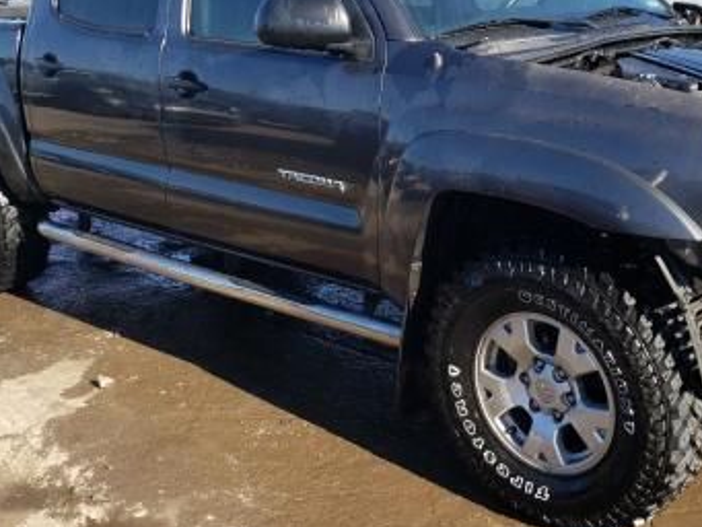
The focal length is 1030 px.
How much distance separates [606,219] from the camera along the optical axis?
110 inches

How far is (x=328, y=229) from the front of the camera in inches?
145

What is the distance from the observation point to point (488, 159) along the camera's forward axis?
9.97 ft

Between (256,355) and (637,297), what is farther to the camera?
(256,355)

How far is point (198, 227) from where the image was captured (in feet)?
14.0

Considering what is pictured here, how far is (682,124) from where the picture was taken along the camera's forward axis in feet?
9.05

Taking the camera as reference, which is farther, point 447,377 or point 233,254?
point 233,254

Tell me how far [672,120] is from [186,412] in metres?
2.39

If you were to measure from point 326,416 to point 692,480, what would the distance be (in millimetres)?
1541

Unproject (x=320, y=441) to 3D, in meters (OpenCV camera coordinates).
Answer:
(-0.11, 0.67, 3.98)

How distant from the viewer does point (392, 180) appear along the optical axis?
3.35 meters

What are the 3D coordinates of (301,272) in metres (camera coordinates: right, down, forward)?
(-0.18, 0.03, 3.94)

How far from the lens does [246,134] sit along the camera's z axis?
3838mm

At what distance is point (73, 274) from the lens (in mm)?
6118

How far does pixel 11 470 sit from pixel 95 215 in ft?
4.55

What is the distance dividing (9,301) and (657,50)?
12.3ft

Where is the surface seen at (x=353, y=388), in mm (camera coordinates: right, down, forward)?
(12, 524, 4422)

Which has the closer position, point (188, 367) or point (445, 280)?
point (445, 280)

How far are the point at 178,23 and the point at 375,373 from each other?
5.58ft

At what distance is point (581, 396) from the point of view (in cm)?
314

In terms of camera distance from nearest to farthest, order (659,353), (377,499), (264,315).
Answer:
(659,353) < (377,499) < (264,315)

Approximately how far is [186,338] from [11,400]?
87cm

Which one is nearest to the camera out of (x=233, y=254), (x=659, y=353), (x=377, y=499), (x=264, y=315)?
(x=659, y=353)
